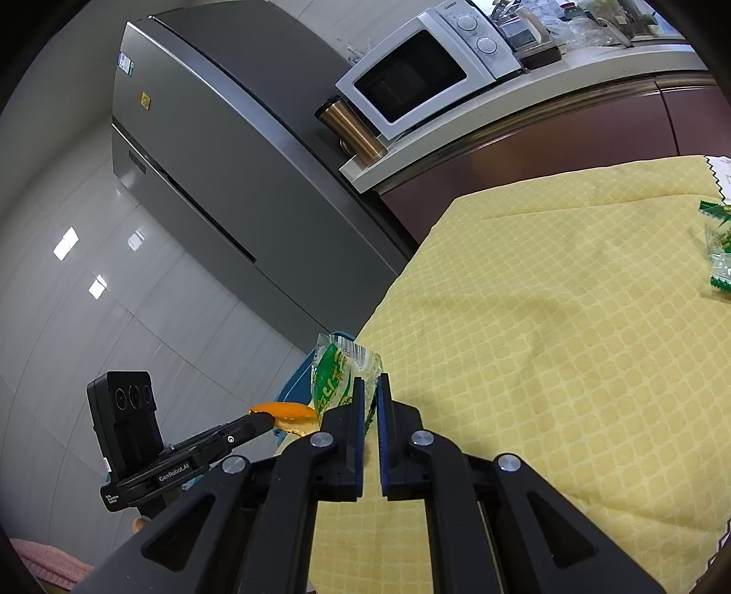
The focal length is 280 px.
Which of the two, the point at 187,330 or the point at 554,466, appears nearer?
the point at 554,466

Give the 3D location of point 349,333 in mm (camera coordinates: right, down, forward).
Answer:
(-70, 68, 1109)

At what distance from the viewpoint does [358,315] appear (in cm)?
96.6

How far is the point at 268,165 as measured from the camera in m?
0.575

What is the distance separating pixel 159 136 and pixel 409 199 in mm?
837

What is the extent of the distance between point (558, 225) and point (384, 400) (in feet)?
0.715

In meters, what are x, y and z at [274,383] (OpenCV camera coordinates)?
(-0.498, 0.361, 1.424)

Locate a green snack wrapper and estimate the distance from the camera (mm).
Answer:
(341, 368), 139 mm

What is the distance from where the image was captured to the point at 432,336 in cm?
22.9

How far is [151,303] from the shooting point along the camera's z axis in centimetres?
104.0

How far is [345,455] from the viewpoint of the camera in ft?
0.254

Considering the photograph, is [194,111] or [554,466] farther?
[194,111]

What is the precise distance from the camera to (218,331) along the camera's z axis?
1.254m

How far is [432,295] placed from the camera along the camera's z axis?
0.256 meters

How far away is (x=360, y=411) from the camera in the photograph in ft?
0.321

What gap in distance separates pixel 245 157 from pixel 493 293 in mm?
667

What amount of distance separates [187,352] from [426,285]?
1.276 metres
